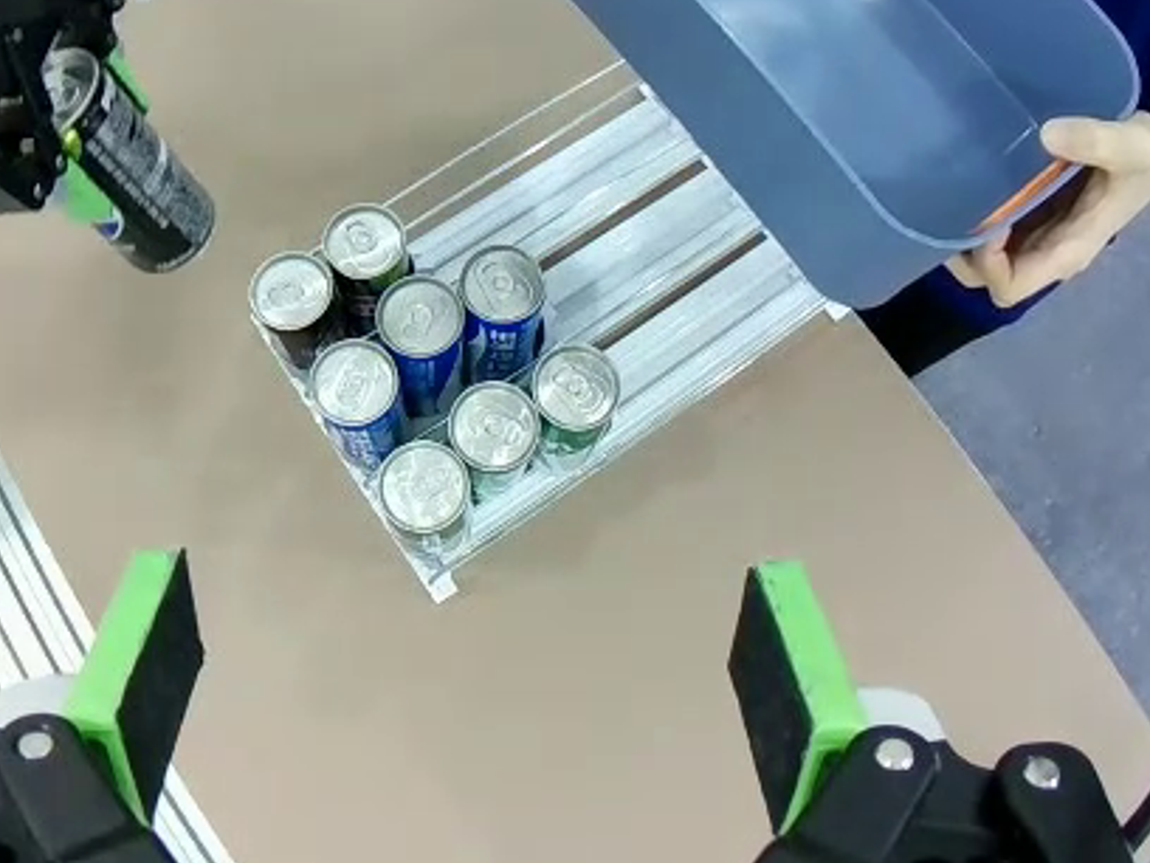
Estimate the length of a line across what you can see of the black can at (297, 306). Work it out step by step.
Real span ≈ 4.8 cm
Edge pixels: (269, 328), (332, 281)
Span in the image = √((332 − 269)² + (328 − 281)²) = 79 px
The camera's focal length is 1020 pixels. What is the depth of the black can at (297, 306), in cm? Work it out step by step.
Depth = focal length × real span ÷ span in the image = 1020 × 4.8 ÷ 79 = 62.0 cm
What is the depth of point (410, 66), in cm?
82.5
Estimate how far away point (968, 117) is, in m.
0.52
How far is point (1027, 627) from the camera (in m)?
0.64
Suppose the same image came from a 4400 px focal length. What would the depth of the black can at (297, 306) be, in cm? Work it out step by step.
Depth = focal length × real span ÷ span in the image = 4400 × 4.8 ÷ 79 = 267.3 cm
